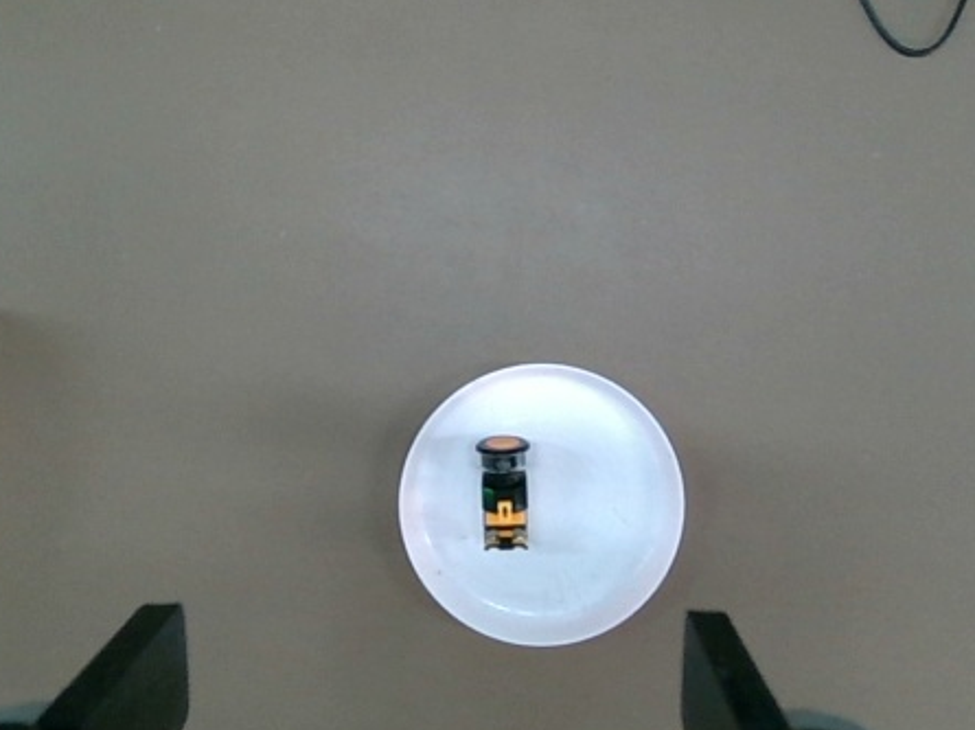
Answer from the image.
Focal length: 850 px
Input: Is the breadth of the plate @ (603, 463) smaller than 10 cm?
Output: no
